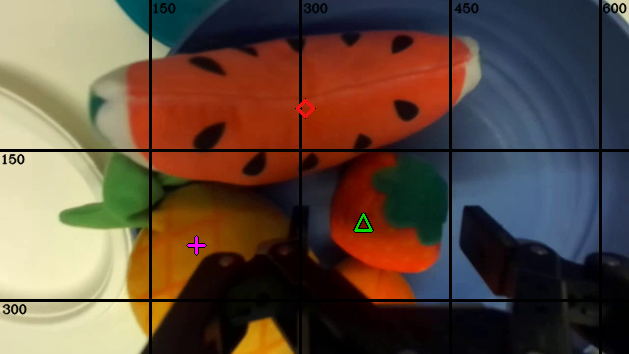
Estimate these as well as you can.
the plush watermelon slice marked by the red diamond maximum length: 13.9 cm
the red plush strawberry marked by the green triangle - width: 5.3 cm
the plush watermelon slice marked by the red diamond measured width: 5.3 cm
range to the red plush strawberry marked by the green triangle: 16.2 cm
